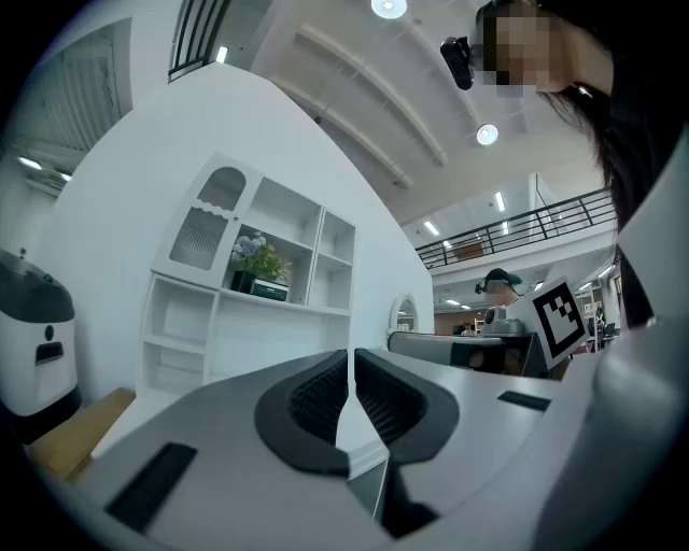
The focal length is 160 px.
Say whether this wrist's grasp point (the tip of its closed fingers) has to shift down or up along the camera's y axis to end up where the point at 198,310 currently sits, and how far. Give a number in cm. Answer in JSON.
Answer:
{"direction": "down", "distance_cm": 13.6}

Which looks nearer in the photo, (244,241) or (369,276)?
(244,241)

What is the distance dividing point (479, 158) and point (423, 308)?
538.3 centimetres

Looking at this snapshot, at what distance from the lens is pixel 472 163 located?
3.768 metres

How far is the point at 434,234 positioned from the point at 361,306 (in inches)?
219.03

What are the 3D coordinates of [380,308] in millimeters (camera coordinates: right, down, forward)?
(331, 332, 1487)

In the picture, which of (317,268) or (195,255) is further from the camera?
(317,268)

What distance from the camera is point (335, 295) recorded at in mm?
1087

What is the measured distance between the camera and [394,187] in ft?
17.014

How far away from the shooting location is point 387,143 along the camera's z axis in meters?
4.013

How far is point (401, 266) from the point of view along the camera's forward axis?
6.186 feet

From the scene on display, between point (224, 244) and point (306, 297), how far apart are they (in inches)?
17.69

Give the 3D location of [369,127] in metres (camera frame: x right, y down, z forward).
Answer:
(0.687, -4.104, 3.641)

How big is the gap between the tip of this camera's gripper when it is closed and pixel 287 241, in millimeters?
786

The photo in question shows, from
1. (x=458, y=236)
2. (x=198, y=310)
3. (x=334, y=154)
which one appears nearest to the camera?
(x=198, y=310)

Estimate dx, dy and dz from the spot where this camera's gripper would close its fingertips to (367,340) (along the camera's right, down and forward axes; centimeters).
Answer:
(17.9, 51.5, 119.0)

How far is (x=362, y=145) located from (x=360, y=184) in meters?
3.556

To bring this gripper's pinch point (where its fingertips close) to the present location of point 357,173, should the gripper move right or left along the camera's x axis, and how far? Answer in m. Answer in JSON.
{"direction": "right", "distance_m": 0.143}

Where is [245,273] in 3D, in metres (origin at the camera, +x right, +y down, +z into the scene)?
(-0.488, 0.004, 0.727)

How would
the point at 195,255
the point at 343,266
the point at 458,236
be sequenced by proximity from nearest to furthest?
the point at 195,255
the point at 343,266
the point at 458,236

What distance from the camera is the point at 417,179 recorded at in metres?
4.870

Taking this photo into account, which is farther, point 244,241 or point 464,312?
point 464,312

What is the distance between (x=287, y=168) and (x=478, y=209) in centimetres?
620.3

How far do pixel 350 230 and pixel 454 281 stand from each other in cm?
352.4

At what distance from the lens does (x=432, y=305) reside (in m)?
2.260

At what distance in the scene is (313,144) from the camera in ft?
4.575

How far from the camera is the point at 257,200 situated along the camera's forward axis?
93.1 cm
